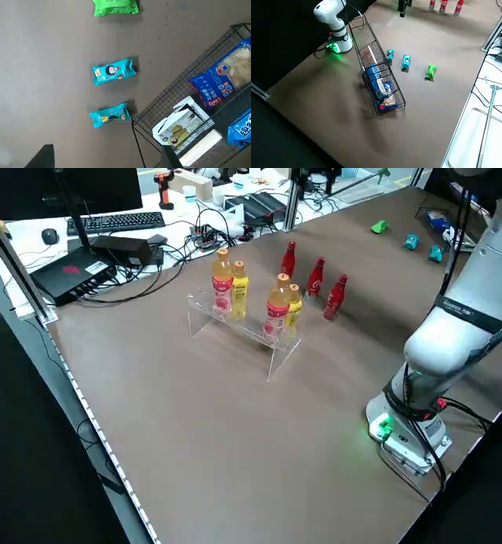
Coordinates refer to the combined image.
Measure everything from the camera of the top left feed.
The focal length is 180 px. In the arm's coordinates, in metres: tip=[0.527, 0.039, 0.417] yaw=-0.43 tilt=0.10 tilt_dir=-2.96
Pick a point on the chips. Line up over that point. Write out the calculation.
Chips: pixel (113, 71)
Where the gripper would land: (127, 78)
Gap right in the image ≈ -0.040 m
Gap up in the image ≈ 0.020 m
Image right, in the arm's axes = (cos(yaw), sin(yaw)) = (cos(-0.43), sin(-0.43)) = (0.909, -0.417)
Image up, in the arm's axes = (-sin(yaw), cos(yaw)) = (0.417, 0.909)
Move = gap right × image right + gap up × image up = -0.040 × (0.909, -0.417) + 0.020 × (0.417, 0.909) = (-0.028, 0.035) m
New position = tip + move = (0.527, 0.039) + (-0.028, 0.035) = (0.499, 0.074) m
Distance to move = √((-0.028)² + 0.035²) = 0.045 m
Lined up before moving (within 0.02 m)? 0.045 ≥ 0.02, so no
